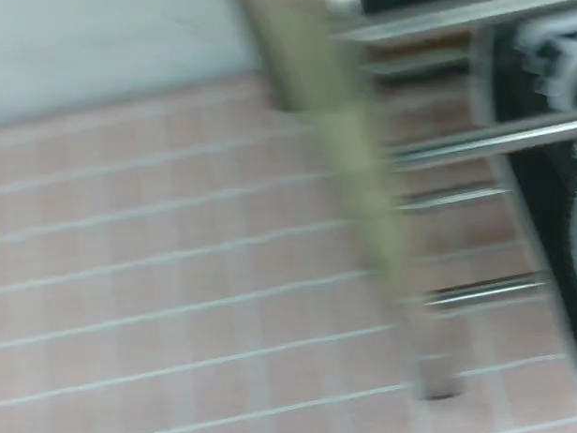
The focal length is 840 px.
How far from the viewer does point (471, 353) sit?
0.50m

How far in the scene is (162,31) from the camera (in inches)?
23.59

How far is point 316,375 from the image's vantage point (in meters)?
0.52

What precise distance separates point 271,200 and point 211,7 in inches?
5.29

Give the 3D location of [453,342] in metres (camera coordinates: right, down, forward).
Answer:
(0.101, 0.077, 0.509)

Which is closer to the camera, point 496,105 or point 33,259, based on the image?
point 496,105

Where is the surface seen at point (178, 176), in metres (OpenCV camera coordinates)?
(-0.077, -0.028, 0.605)

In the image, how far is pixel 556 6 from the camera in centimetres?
42.1

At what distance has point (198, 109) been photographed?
62.8 centimetres

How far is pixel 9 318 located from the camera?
583 millimetres

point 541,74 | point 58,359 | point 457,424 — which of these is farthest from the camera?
point 58,359

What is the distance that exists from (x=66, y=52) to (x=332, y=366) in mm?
287

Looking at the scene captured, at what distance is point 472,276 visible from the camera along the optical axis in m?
0.52

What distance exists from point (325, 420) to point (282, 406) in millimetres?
29

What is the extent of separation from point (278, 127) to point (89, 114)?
5.77 inches

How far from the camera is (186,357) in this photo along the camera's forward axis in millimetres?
542

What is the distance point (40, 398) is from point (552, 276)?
336mm

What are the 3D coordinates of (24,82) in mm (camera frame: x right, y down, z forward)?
(-187, -95, 632)

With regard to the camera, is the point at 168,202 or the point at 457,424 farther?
the point at 168,202

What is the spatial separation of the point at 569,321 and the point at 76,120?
1.336 feet

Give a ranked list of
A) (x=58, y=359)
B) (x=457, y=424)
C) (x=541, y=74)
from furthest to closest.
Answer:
(x=58, y=359) → (x=457, y=424) → (x=541, y=74)

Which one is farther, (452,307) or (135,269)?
(135,269)

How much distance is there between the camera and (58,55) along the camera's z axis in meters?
0.61
